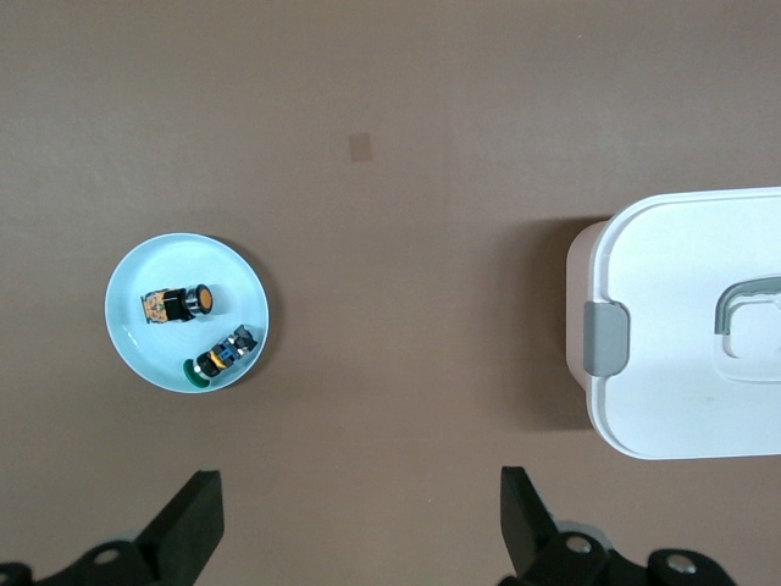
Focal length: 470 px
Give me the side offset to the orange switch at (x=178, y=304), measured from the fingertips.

0.227 m to the left

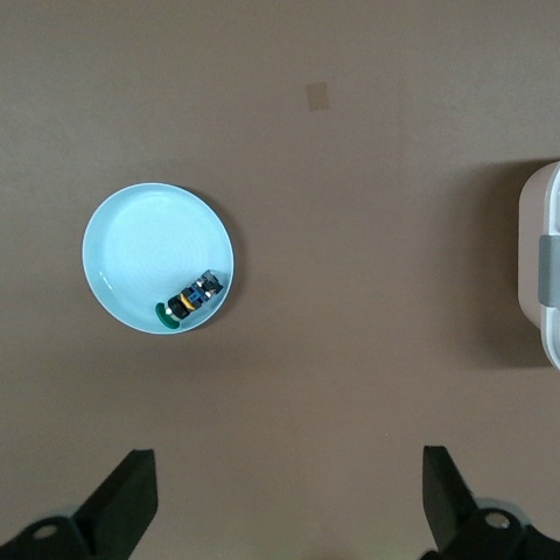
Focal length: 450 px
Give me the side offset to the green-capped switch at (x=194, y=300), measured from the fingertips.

0.139 m to the left

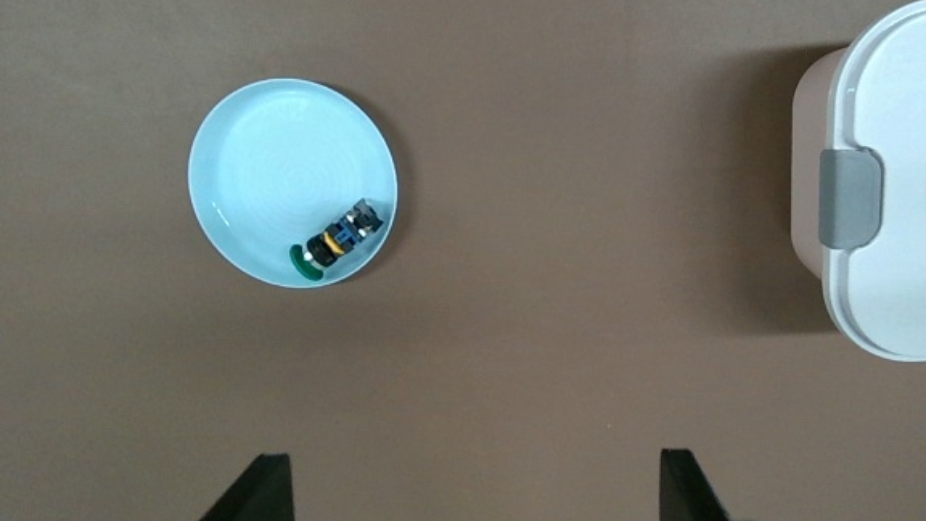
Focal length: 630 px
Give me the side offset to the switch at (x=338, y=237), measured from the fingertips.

0.144 m to the left

